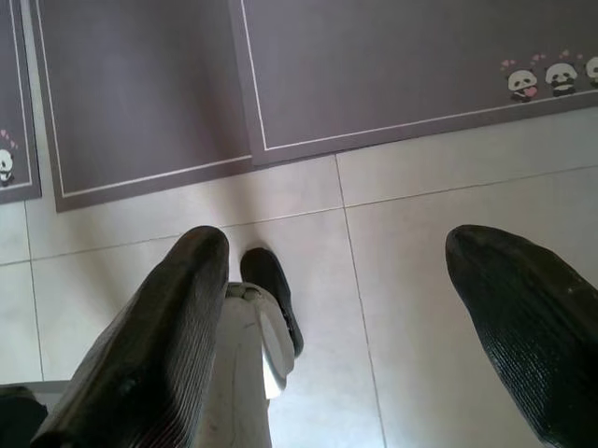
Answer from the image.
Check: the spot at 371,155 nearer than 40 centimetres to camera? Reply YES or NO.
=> NO
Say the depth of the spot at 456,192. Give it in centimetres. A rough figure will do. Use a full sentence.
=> From the lens, the spot at 456,192 is about 63 centimetres away.
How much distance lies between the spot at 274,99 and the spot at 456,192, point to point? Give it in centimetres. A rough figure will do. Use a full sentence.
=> A straight line from the spot at 274,99 to the spot at 456,192 would be 35 centimetres long.
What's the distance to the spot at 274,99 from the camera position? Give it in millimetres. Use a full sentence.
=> The estimated depth of the spot at 274,99 from the camera is 658 millimetres.
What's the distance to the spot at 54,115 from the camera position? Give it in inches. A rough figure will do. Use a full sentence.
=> The distance between the lens and the spot at 54,115 is 27 inches.
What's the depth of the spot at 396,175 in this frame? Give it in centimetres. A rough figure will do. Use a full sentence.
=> Looking through the camera, the spot at 396,175 is about 64 centimetres away.
